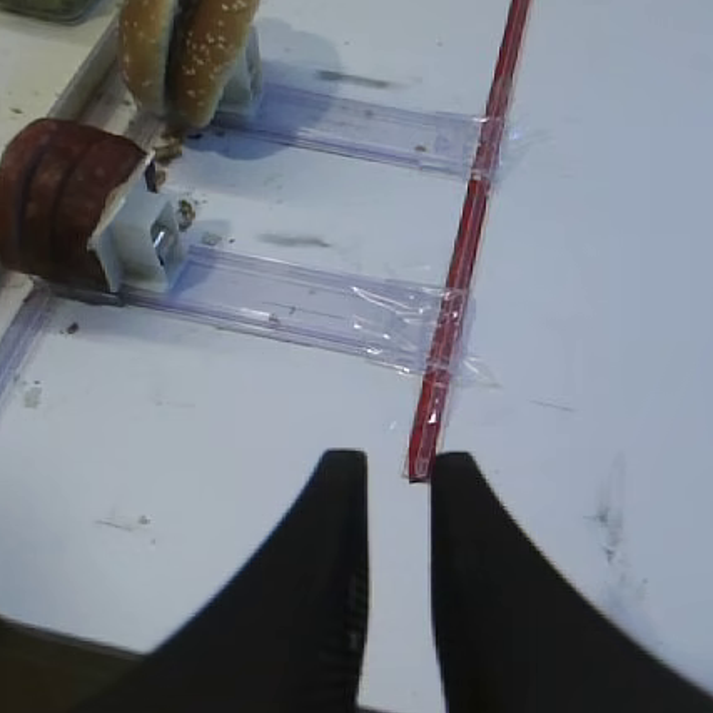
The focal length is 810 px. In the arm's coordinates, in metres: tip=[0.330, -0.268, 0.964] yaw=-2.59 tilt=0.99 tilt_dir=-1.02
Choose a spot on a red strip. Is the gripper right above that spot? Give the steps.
Red strip: pixel (488, 162)
Spot straight below the gripper: (394, 700)
Gap right in the picture: about 0.045 m
Gap up in the picture: about 0.234 m
Picture right, in the arm's axes = (cos(yaw), sin(yaw)) = (cos(-2.59), sin(-2.59)) = (-0.852, -0.524)
Picture up, in the arm's axes = (-sin(yaw), cos(yaw)) = (0.524, -0.852)
Move = gap right * picture right + gap up * picture up = 0.045 * (-0.852, -0.524) + 0.234 * (0.524, -0.852) = (0.084, -0.223) m
New position = tip + move = (0.330, -0.268) + (0.084, -0.223) = (0.414, -0.491) m
Distance to move = sqrt(0.084^2 + (-0.223)^2) = 0.238 m
Lined up (within 0.02 m)? 0.238 >= 0.02, so no
